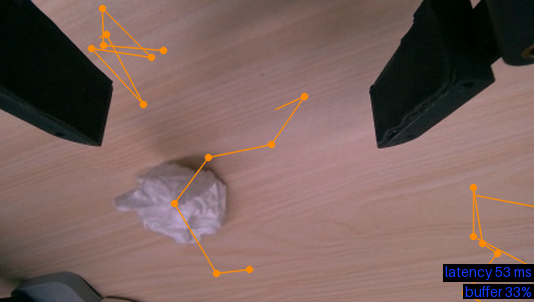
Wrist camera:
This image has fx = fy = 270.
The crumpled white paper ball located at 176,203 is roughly two inches across.
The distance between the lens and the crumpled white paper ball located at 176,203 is five inches.
